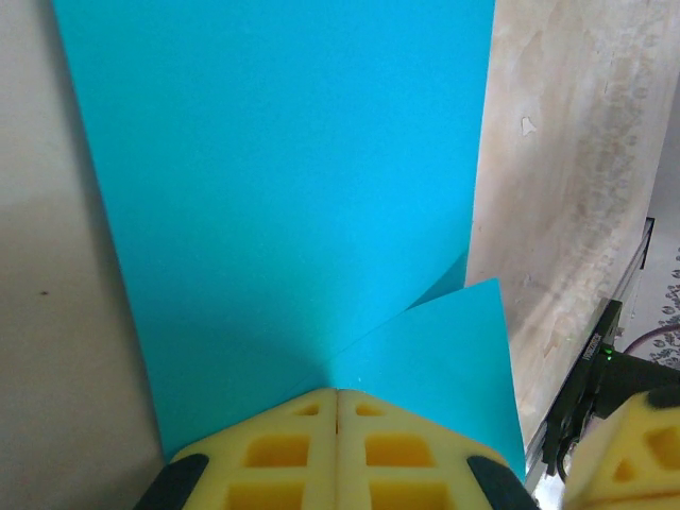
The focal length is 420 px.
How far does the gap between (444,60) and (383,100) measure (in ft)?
0.083

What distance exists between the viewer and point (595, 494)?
0.344 feet

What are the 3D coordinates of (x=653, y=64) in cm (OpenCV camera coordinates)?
(24.4, -14.7, 31.4)

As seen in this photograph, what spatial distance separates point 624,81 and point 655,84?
0.127 meters

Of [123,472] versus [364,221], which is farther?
[364,221]

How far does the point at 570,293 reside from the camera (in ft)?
0.879

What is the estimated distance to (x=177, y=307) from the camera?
62mm

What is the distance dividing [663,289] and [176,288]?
72.5 cm

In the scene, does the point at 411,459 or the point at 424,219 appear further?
the point at 424,219

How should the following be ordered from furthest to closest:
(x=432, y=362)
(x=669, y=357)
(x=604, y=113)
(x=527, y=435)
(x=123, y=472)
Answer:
(x=669, y=357) → (x=527, y=435) → (x=604, y=113) → (x=432, y=362) → (x=123, y=472)

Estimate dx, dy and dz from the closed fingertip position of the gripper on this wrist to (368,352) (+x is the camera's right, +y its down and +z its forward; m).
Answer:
(0.008, -0.012, 0.008)

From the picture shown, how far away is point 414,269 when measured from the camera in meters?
0.109

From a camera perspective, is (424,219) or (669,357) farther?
(669,357)

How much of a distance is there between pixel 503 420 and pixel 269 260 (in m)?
0.108

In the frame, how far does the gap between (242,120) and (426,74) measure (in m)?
0.052

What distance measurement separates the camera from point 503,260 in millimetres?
162

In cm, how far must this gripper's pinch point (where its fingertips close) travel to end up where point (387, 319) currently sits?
2.6

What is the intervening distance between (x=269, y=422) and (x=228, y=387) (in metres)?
0.010

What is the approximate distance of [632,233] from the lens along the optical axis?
440 millimetres

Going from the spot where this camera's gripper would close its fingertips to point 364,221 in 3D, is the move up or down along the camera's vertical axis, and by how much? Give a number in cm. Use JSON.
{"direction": "up", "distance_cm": 4.2}

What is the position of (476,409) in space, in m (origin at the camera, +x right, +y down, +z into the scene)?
(0.045, 0.048, 0.131)

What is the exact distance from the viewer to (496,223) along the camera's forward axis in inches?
5.86

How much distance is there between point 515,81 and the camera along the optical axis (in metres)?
0.134

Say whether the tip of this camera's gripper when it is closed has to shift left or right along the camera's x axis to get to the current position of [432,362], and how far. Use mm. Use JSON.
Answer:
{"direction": "right", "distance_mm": 27}

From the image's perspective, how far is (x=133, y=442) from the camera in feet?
0.202

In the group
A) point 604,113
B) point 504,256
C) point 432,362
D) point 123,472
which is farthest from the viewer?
point 604,113

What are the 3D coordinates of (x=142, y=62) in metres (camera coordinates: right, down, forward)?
(-0.023, -0.024, 0.051)
